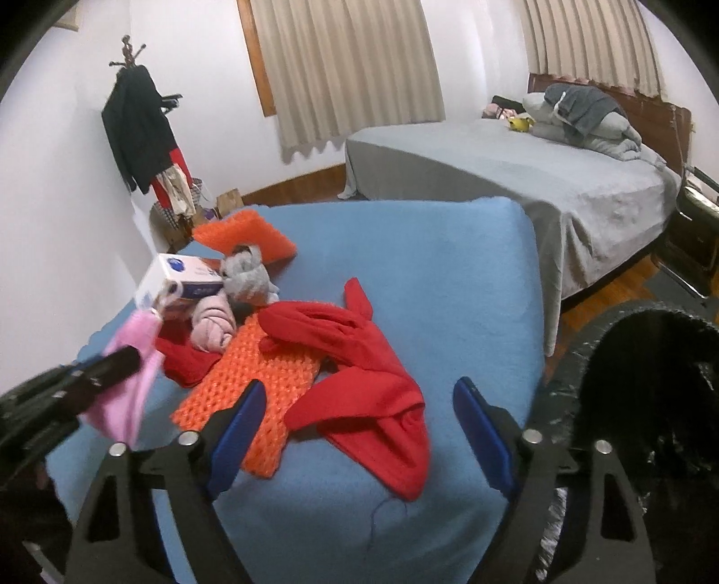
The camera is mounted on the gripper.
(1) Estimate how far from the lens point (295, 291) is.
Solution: 28.3 cm
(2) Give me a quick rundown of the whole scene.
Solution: It's a bedroom with a blue-covered surface in the foreground holding a loose pile of cloth items and a small box, with gripper jaws at the bottom edge. A black plastic-lined container sits at the lower right. Behind are a bed with grey covers, beige curtains and a coat rack with clothes on it.
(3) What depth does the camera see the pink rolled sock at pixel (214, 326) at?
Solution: 20.9 cm
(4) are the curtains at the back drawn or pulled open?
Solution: Drawn closed
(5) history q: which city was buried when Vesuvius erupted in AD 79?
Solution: Pompeii was buried by the eruption, along with nearby Herculaneum.
